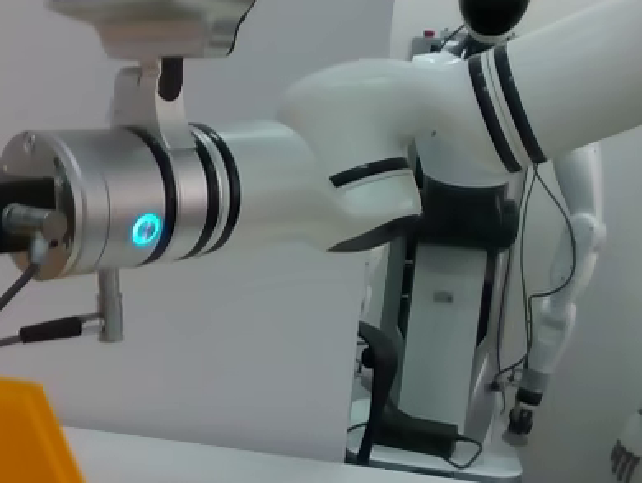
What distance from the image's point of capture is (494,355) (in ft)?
8.444

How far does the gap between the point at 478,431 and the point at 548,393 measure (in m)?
0.351

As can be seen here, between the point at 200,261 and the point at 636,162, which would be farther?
the point at 636,162

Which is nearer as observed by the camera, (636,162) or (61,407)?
(61,407)

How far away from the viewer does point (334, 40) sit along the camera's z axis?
786 mm

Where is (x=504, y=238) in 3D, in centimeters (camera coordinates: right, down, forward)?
(43.3, -0.6, 243.1)

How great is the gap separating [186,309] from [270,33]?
0.228 meters

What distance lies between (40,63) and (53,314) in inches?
7.98

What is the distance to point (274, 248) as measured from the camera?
0.801 m

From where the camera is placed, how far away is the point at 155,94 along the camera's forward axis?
430 mm

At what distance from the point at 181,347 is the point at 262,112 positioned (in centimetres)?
20.0

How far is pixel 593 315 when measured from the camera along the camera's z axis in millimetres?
2766

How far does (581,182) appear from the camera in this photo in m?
2.292

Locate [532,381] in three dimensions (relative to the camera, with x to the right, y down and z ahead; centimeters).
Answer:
(48.2, 32.2, 233.7)

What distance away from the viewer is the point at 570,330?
2.295m

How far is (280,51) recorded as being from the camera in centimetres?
78.8

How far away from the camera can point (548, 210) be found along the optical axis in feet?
8.073

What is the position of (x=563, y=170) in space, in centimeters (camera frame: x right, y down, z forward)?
(53.9, -15.6, 231.1)

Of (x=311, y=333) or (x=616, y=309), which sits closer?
(x=311, y=333)

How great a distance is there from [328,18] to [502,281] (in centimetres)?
185.5

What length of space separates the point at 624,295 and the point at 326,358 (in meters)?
2.104
